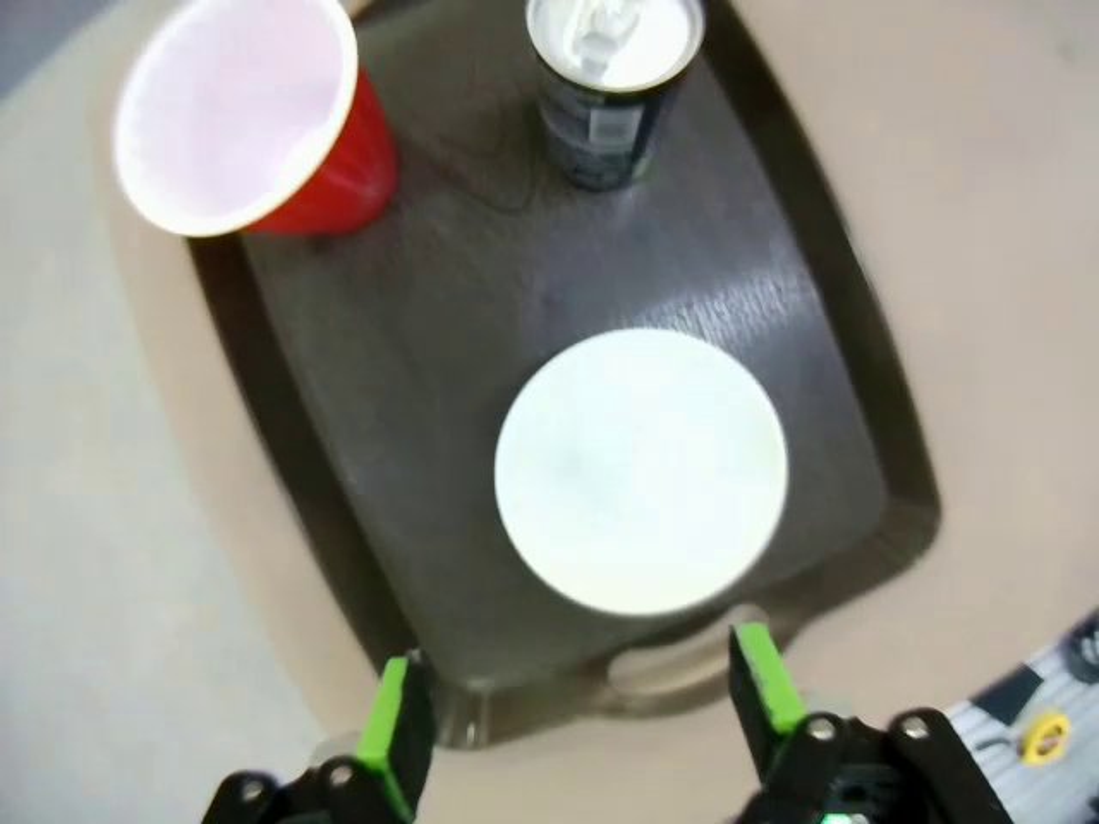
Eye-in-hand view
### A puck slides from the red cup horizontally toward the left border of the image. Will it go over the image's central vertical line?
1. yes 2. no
2. no

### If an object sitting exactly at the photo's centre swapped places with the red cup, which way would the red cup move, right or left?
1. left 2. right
2. right

